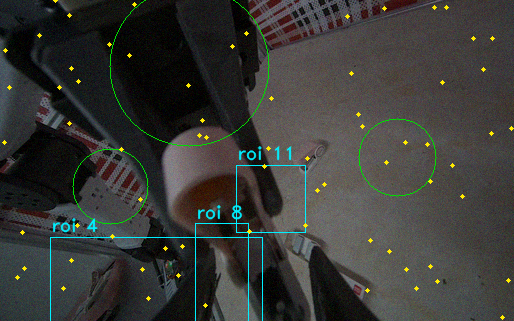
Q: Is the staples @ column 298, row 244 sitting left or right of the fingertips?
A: Right.
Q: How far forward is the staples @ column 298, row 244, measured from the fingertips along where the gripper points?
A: 14.9 cm.
